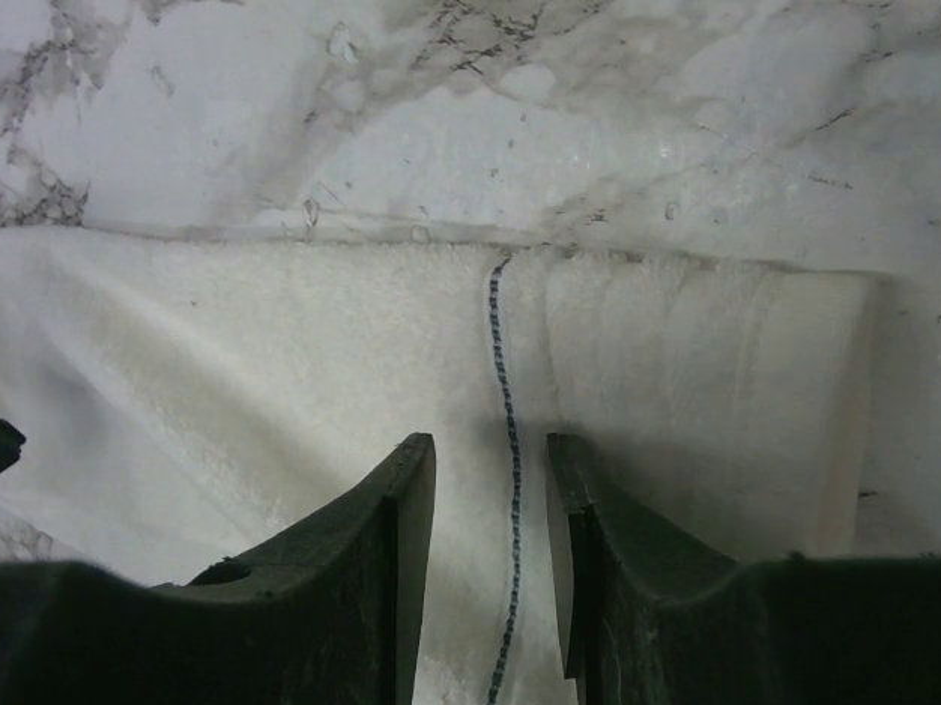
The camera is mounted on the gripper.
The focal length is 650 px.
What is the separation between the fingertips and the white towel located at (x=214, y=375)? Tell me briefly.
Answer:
12.3 cm, roughly.
